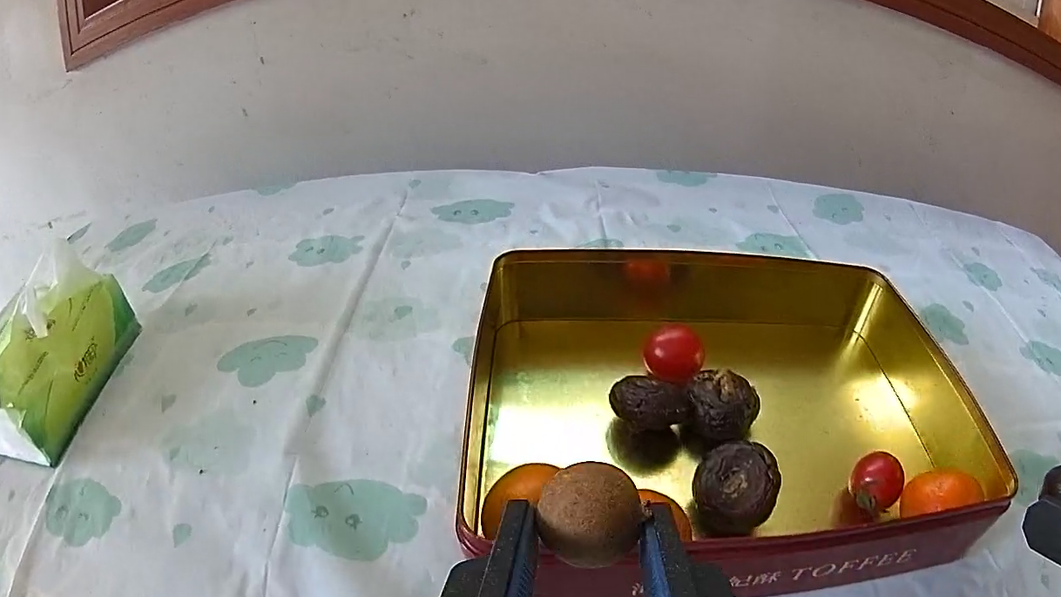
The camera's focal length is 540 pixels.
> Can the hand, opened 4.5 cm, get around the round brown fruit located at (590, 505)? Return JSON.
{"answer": true}
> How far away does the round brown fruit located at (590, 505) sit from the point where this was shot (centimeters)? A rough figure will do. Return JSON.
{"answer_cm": 11}
